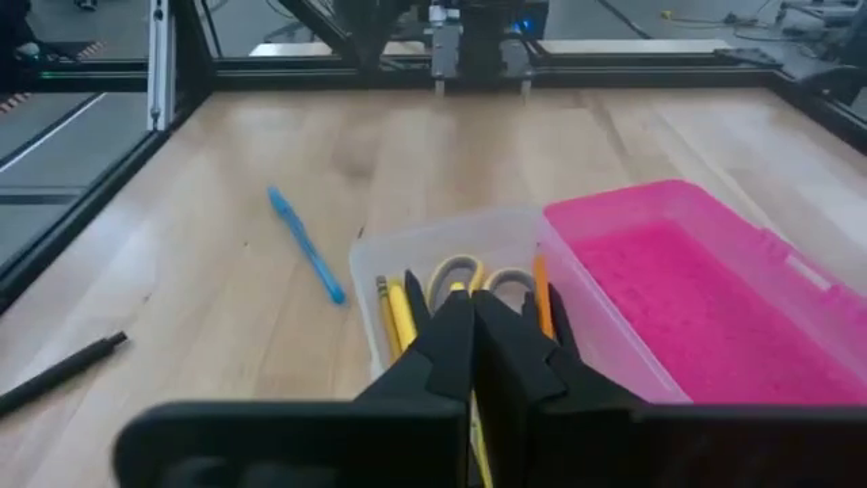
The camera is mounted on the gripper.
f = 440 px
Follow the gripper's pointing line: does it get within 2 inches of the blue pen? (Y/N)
N
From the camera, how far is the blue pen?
About 14.5 inches
